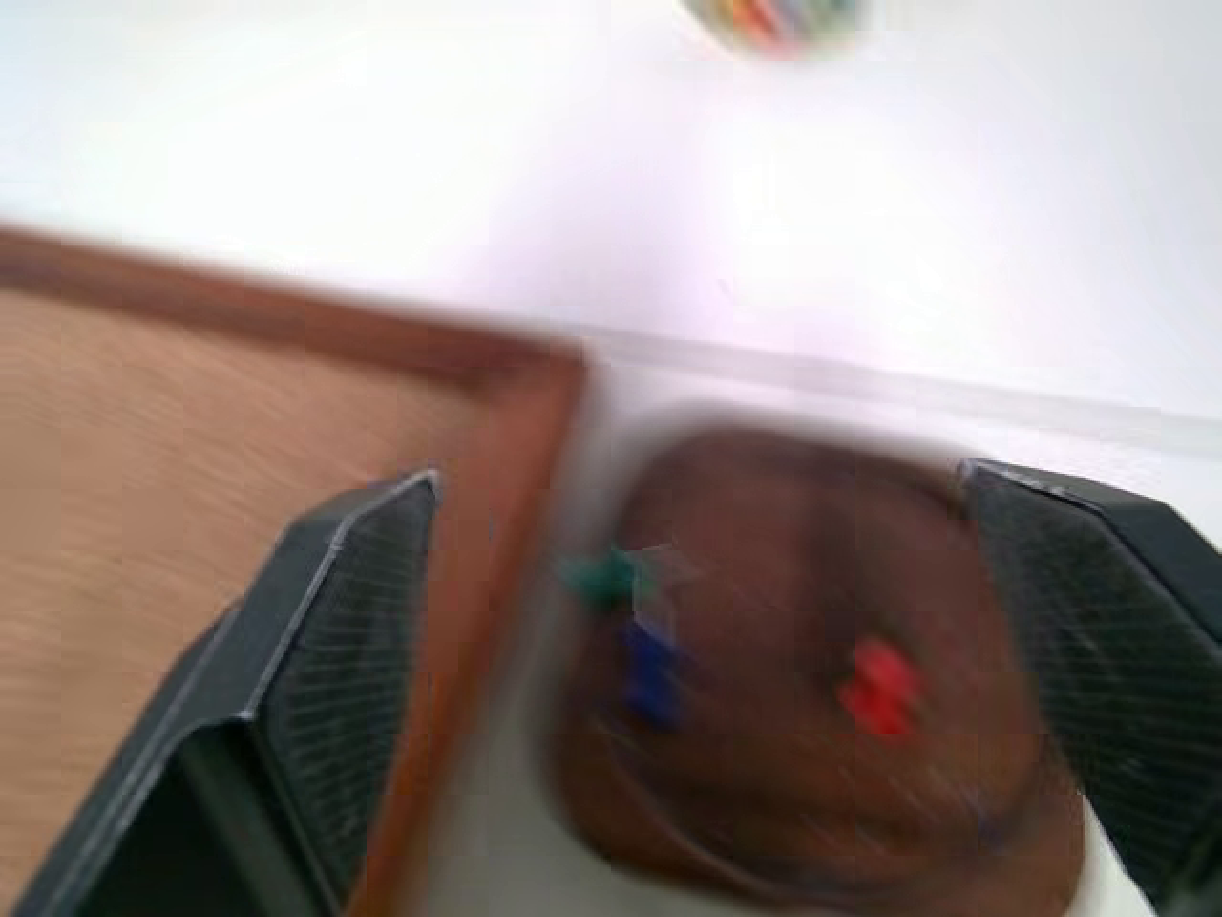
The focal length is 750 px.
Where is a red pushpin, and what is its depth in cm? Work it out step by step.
Pixel: (881, 696)
Endpoints: (867, 730), (899, 654)
Size in pixels = √((899 - 867)² + (730 - 654)²) = 82 px
True size ≈ 1.5 cm
Depth = focal length · true size / size in pixels = 750 · 1.5 / 82 = 13.7 cm
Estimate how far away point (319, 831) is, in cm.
6.3
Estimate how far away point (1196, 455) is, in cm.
17.0
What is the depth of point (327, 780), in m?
0.06
